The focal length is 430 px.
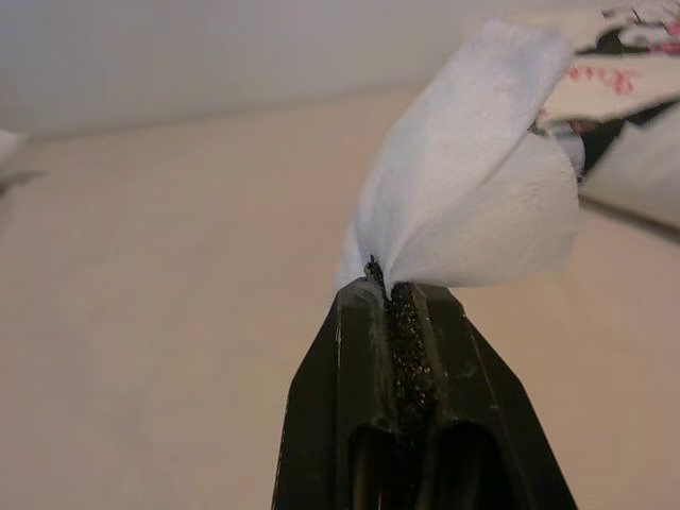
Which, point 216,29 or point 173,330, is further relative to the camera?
point 216,29

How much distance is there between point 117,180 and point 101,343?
45.6cm

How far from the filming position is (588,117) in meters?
0.432

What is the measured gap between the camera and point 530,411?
0.062m

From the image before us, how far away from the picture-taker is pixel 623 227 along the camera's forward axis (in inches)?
14.67

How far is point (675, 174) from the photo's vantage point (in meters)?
0.337

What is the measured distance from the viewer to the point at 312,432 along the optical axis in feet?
0.196

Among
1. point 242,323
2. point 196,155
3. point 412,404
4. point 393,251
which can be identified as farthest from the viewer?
point 196,155

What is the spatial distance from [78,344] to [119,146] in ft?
1.773

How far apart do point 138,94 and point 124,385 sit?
2.415 feet

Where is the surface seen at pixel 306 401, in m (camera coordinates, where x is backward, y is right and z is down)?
(-0.063, -0.005, 0.022)

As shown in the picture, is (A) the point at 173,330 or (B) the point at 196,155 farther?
(B) the point at 196,155

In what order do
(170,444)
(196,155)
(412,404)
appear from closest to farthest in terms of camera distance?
(412,404), (170,444), (196,155)

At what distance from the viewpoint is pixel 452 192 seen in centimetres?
8.8

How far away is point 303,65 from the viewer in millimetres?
838

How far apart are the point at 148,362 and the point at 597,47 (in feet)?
2.516

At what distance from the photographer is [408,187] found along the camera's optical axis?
9.3 centimetres

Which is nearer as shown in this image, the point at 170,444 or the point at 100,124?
the point at 170,444

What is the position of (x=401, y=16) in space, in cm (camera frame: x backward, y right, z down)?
(-79.8, 11.5, -43.7)

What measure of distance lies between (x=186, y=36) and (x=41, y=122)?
37.4cm

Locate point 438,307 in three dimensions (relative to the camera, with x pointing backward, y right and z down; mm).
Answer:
(-74, 17, 10)

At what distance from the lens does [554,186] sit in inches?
3.44

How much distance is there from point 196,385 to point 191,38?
2.405 ft
